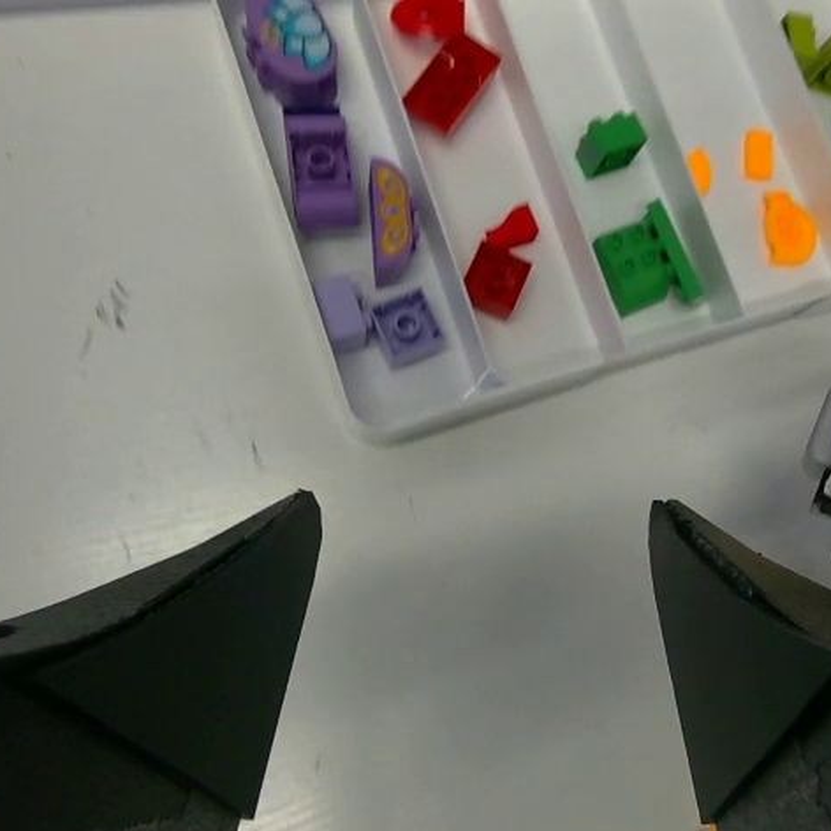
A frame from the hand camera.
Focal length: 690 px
[request] Which way is the white tray near column 706, row 71 from the fingertips, left or right, and how far? In centimetres, please. Use a full sentence.
[reply] I need to move sideways to line up with the white tray near column 706, row 71, and the move is 13.6 cm right.
[request] Quick check: fingertips to the white tray near column 706, row 71, along the approach axis, how far? In centimetres, please. Use a full sentence.
[reply] Measured along the approach axis, the fingertips are short of the white tray near column 706, row 71 by 40.8 cm.
